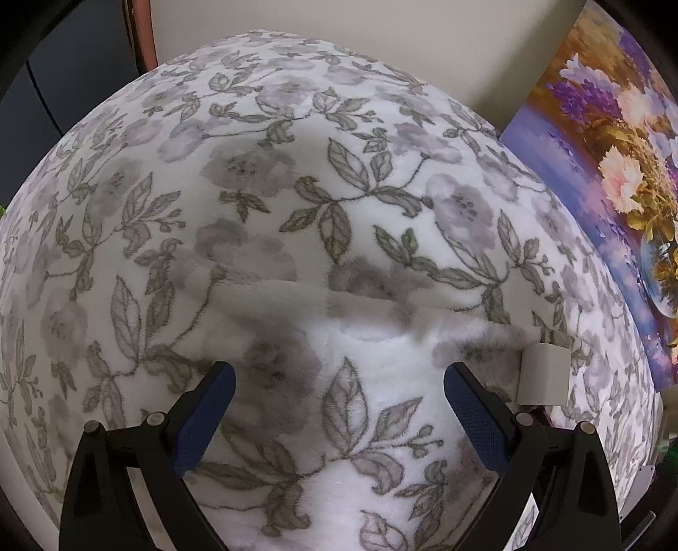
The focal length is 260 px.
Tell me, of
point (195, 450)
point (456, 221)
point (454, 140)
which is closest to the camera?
point (195, 450)

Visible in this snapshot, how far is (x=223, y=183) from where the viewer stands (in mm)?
161

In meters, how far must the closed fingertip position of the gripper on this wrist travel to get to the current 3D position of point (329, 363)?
0.006

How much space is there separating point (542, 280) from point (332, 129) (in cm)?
22.4

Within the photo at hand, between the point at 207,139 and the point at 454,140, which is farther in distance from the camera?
the point at 454,140

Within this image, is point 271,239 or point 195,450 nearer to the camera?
point 195,450

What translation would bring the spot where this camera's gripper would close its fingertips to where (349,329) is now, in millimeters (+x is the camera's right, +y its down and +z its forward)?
(6, -14, 5)

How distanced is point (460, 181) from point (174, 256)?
22.6cm

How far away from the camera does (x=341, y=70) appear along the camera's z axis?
0.237 meters

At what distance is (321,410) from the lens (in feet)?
0.412

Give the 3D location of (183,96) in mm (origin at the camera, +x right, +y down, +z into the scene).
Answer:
(-177, -223, 196)

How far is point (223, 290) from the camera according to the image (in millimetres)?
133

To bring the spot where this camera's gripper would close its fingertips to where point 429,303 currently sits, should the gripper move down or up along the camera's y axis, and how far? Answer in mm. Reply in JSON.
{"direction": "up", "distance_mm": 27}

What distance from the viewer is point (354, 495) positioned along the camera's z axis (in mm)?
111

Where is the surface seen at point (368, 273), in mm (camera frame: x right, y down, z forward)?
(18, -10, 153)

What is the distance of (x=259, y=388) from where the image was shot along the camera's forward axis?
0.124 metres

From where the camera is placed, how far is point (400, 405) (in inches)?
5.19

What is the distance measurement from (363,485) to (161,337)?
0.142 metres

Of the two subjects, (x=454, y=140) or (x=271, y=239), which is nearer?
(x=271, y=239)

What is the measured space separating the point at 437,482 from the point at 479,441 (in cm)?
7.6

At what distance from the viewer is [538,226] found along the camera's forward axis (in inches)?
7.66

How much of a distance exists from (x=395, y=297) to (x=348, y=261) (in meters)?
0.035

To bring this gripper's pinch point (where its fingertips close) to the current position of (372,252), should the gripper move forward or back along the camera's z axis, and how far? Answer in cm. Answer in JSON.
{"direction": "forward", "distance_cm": 2.8}

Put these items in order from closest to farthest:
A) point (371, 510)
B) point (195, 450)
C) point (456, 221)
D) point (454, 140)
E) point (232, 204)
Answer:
point (195, 450) → point (371, 510) → point (232, 204) → point (456, 221) → point (454, 140)

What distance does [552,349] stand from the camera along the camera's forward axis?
0.128 m

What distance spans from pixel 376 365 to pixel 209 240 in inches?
4.88

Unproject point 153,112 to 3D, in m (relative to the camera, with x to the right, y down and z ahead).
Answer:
(-0.207, -0.201, 0.185)
